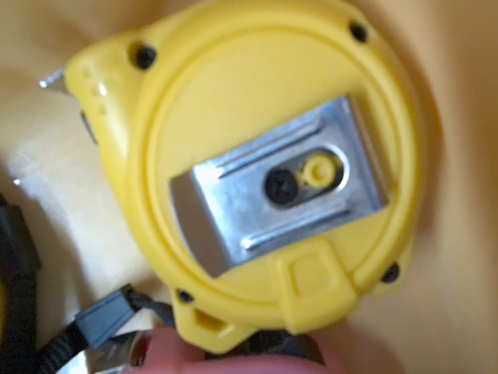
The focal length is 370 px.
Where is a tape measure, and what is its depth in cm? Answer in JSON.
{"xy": [250, 108], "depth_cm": 6.6}
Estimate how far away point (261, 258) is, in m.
0.07
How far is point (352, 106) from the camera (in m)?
0.07
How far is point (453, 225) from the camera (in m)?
0.10
